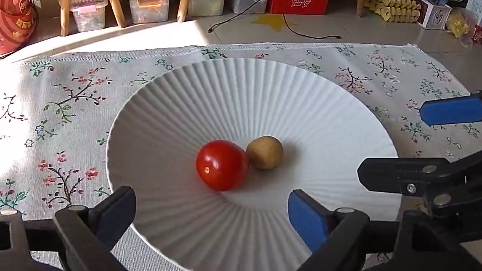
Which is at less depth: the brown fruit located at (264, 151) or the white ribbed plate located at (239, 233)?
white ribbed plate
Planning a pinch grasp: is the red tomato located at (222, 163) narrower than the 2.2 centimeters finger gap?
no
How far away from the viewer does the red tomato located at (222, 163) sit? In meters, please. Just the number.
0.207
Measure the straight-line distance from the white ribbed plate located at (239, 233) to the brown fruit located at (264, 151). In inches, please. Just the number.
2.6
